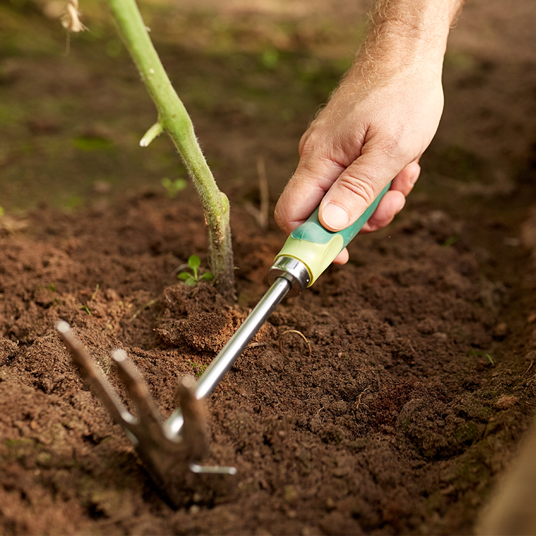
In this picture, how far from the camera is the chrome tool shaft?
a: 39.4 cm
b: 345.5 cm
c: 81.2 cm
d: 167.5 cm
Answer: a
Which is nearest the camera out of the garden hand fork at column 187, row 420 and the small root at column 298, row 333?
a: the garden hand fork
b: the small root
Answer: a
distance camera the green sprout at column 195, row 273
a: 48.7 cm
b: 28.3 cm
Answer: a
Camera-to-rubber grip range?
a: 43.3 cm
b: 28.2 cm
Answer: a
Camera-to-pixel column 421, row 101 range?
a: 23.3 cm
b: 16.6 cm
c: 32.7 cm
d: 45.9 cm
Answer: d
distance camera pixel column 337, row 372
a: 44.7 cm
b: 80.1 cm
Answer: a
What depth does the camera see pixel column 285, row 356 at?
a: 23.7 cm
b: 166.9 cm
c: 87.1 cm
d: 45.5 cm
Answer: d
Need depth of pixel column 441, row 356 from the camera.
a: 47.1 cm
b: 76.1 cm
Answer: a
